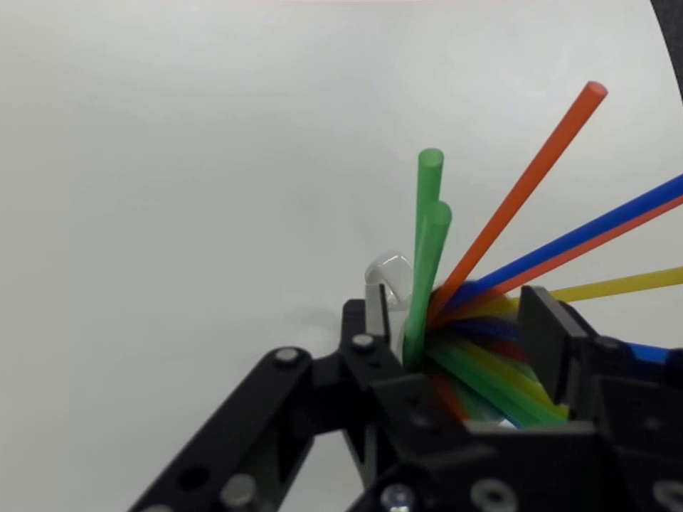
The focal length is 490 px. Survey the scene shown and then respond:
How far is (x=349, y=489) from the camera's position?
14.03 inches

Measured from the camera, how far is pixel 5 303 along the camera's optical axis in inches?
12.18

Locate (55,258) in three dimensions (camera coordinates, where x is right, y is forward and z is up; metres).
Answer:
(-0.183, 0.319, -0.002)

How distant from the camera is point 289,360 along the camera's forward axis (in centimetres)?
11.5

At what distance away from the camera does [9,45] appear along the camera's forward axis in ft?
1.066

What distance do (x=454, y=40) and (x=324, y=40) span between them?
0.388 feet

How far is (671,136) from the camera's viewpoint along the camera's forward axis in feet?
1.572

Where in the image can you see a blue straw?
(607, 220)

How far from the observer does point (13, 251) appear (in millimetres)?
313

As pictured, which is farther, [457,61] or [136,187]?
[457,61]

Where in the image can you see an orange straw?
(525, 188)

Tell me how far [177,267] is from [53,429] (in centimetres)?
12.4

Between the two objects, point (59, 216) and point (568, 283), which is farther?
point (568, 283)

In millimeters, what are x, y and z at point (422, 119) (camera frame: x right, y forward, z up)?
(68, 404, 114)

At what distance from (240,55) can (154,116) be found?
79 mm

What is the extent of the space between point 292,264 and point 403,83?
17.9cm

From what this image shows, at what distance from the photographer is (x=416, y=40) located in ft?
1.345

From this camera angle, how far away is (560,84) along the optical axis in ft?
1.471

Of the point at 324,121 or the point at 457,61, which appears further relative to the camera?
the point at 457,61
